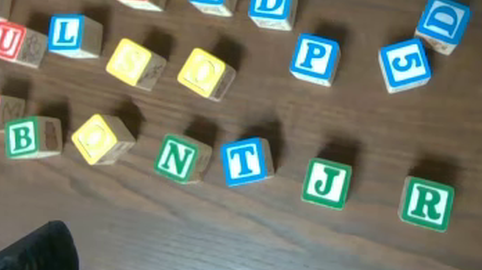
Which side of the yellow-lettered cube at (207,75) do I put my fingers on to slide it farther from the gripper, right or left, in the camera view?
a) right b) left
a
Does moving the yellow-lettered cube at (207,75) rightward, as the camera sees it, eat into the gap between it and the green-faced block at (327,180)?
a) yes b) no
a
